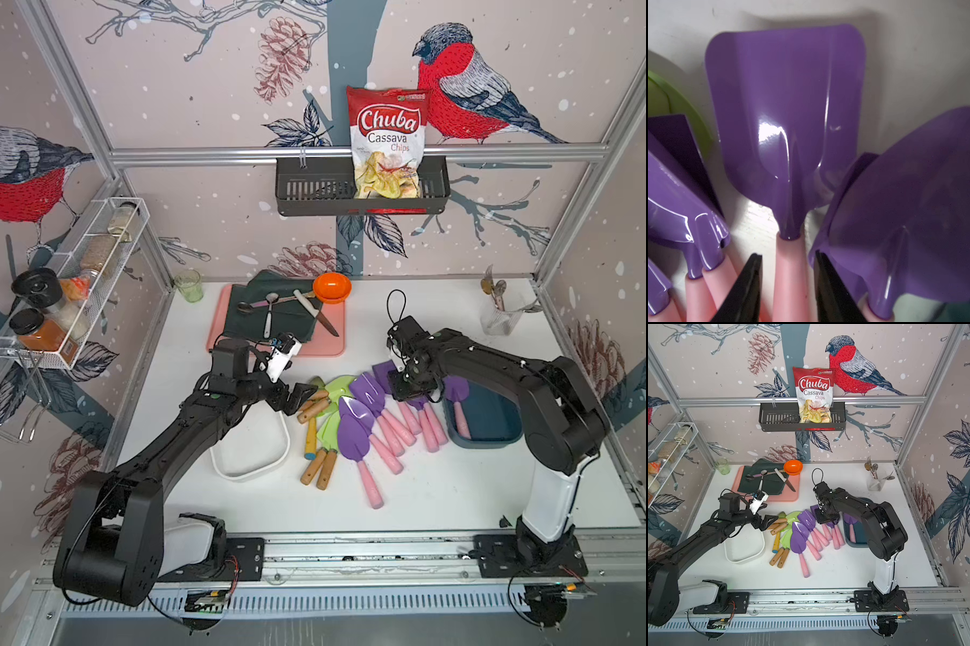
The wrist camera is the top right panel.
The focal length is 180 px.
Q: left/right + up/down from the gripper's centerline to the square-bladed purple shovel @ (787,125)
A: Depth aside, aligning with the square-bladed purple shovel @ (787,125) needs a move of 0.0 inches to the right and 2.5 inches up.
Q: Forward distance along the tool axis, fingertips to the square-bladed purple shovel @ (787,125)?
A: In the pointing direction, the distance still to close between the jaws and the square-bladed purple shovel @ (787,125) is 0.7 inches.
